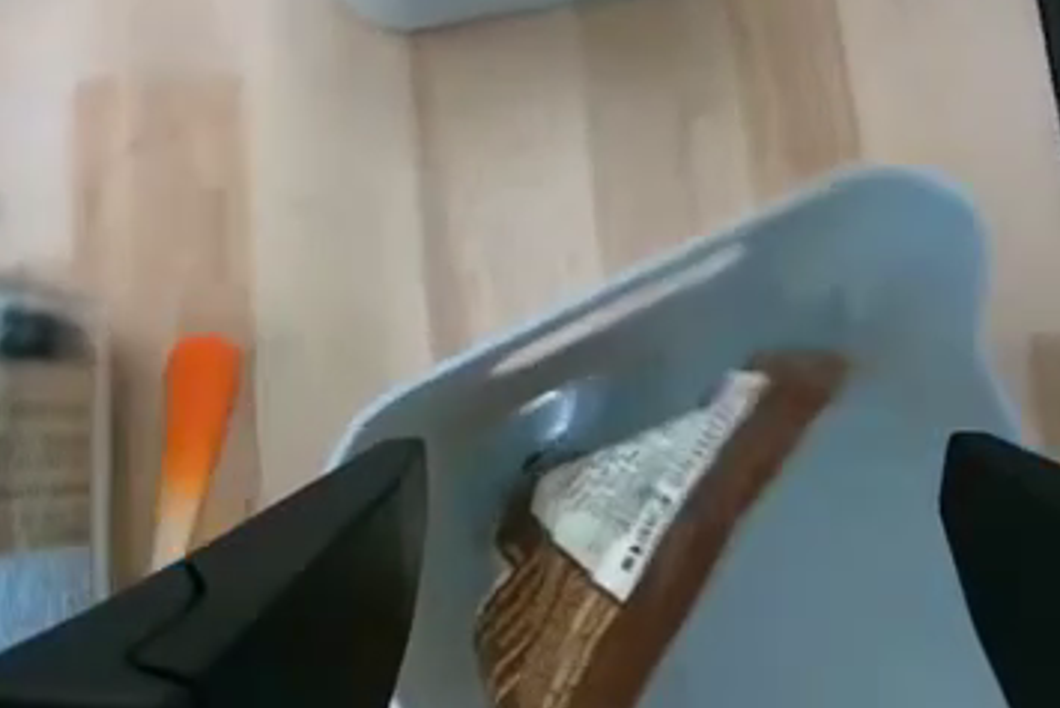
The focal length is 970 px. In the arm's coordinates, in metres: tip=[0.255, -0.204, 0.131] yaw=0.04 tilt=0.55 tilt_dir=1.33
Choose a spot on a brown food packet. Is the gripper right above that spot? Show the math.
Brown food packet: at (637, 551)
Going straight down, the gripper lands at: (595, 476)
Offset right in the picture ≈ 0.002 m
Offset up in the picture ≈ -0.011 m
Picture right, in the arm's axes = (cos(yaw), sin(yaw)) = (cos(0.04), sin(0.04)) = (0.999, 0.040)
Picture up, in the arm's axes = (-sin(yaw), cos(yaw)) = (-0.040, 0.999)
Move = offset right × picture right + offset up × picture up = 0.002 × (0.999, 0.040) + (-0.011) × (-0.040, 0.999) = (0.002, -0.011) m
Target = tip + move = (0.255, -0.204) + (0.002, -0.011) = (0.257, -0.215) m
Length of the move = √(0.002² + (-0.011)²) = 0.011 m
Lined up (within 0.02 m)? 0.011 < 0.02, so yes
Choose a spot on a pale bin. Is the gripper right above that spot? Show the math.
Pale bin: at (921, 267)
Going straight down, the gripper lands at: (595, 476)
Offset right in the picture ≈ 0.071 m
Offset up in the picture ≈ 0.043 m
Picture right, in the arm's axes = (cos(yaw), sin(yaw)) = (cos(0.04), sin(0.04)) = (0.999, 0.040)
Picture up, in the arm's axes = (-sin(yaw), cos(yaw)) = (-0.040, 0.999)
Move = offset right × picture right + offset up × picture up = 0.071 × (0.999, 0.040) + 0.043 × (-0.040, 0.999) = (0.069, 0.046) m
Target = tip + move = (0.255, -0.204) + (0.069, 0.046) = (0.324, -0.158) m
Length of the move = √(0.069² + 0.046²) = 0.083 m
Lined up (within 0.02 m)? 0.083 ≥ 0.02, so no
